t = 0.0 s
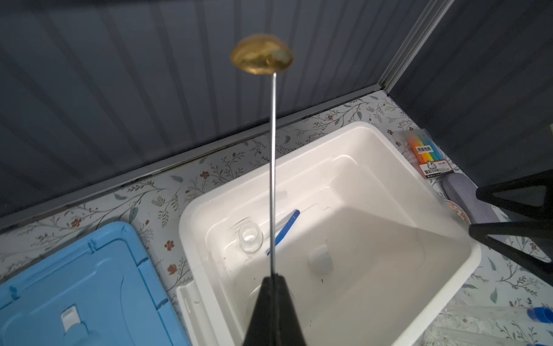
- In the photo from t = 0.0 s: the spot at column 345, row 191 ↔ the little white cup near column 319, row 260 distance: 143 mm
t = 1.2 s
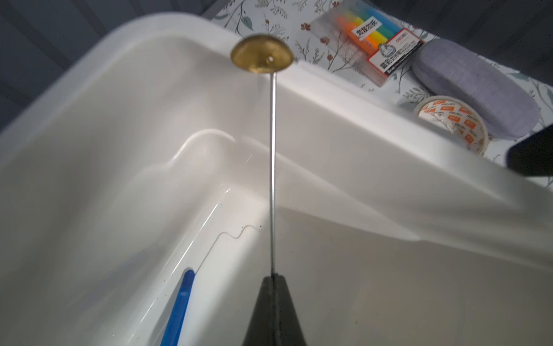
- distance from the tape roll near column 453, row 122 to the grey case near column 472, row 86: 43 mm
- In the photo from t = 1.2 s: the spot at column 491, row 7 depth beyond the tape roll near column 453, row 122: 45 mm
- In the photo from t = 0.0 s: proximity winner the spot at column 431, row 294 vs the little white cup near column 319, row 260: The spot at column 431, row 294
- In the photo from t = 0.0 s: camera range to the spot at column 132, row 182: 420 mm
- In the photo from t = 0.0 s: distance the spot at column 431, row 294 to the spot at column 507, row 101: 521 mm
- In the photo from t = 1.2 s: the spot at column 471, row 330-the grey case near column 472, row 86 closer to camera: The spot at column 471, row 330
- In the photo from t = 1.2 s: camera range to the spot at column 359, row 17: 316 mm
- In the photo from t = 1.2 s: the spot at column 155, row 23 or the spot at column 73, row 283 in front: The spot at column 155, row 23
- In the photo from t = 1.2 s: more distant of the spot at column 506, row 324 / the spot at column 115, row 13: The spot at column 115, row 13
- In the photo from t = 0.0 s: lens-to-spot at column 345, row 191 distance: 439 mm
